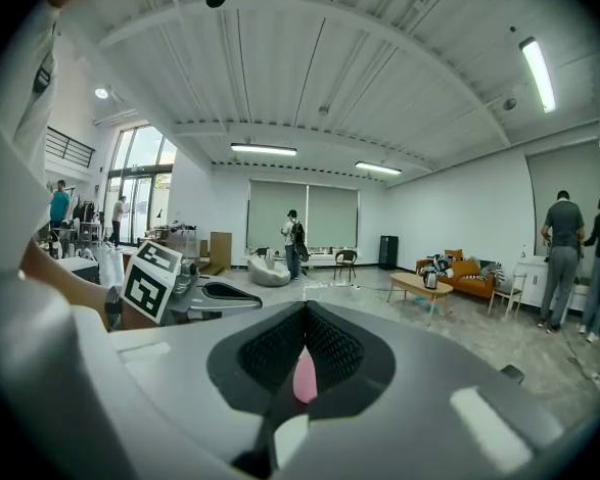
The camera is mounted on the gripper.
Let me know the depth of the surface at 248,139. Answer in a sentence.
I'd say 2.62 m.
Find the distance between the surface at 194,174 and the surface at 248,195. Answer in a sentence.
I get 1.77 m.
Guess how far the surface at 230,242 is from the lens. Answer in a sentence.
It's roughly 4.07 m from the lens.
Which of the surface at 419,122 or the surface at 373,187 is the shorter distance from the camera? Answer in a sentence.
The surface at 419,122 is nearer the lens.
